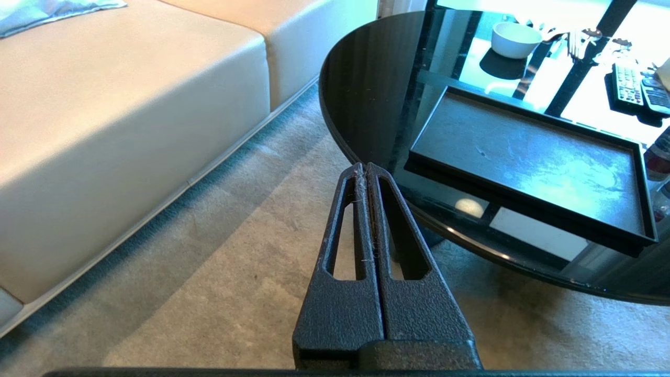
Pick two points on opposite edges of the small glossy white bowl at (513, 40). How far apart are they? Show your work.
True span ≈ 10.6 cm
Edge pixels: (492, 36), (537, 45)
Span in the image = √((537 − 492)² + (45 − 36)²) = 46 px
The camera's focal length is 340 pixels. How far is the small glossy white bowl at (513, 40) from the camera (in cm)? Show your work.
Distance = focal length × true span / span in the image = 340 × 10.6 / 46 = 78.3 cm
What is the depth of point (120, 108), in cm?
65.7
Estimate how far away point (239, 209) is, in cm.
103.9
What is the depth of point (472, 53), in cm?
84.6
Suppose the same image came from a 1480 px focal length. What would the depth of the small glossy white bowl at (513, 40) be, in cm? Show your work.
Distance = focal length × true span / span in the image = 1480 × 10.6 / 46 = 341.0 cm
